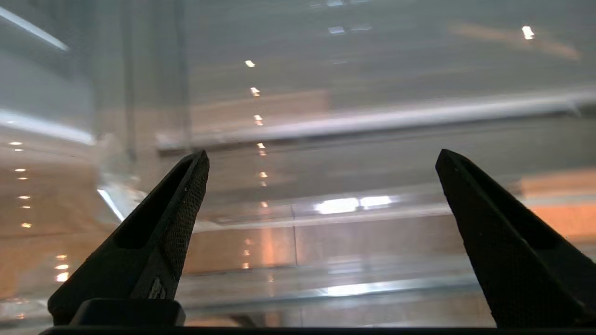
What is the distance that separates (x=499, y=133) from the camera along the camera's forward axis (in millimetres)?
289

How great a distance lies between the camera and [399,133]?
305 millimetres
